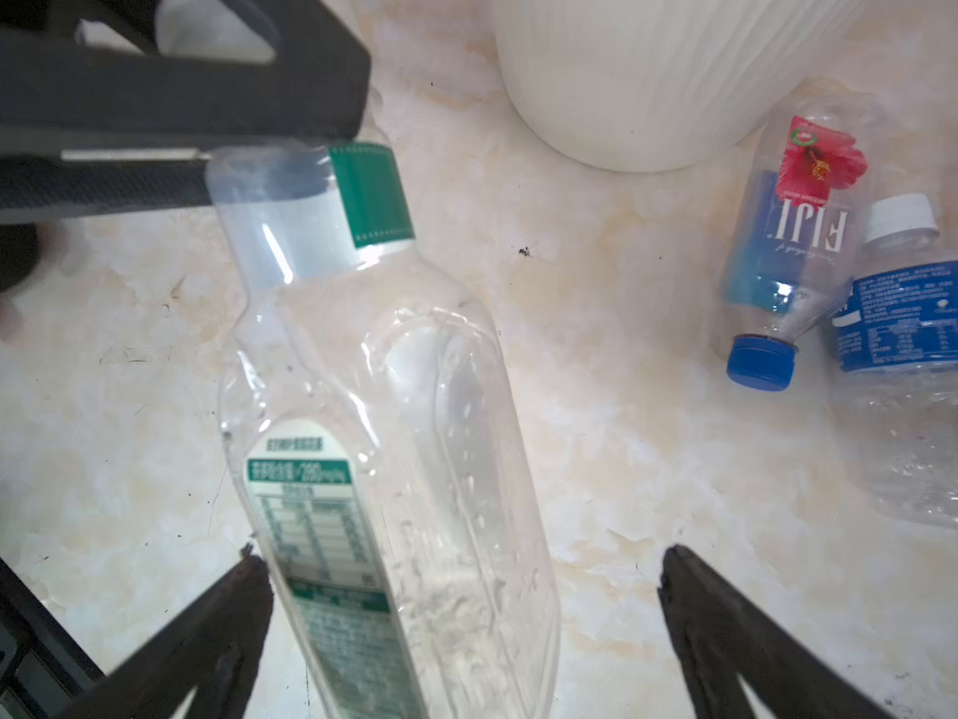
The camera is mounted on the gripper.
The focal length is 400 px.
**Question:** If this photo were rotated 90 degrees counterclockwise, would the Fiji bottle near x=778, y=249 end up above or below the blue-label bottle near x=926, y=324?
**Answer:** below

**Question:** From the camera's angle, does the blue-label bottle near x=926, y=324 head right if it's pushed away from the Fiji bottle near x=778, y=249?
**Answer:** yes

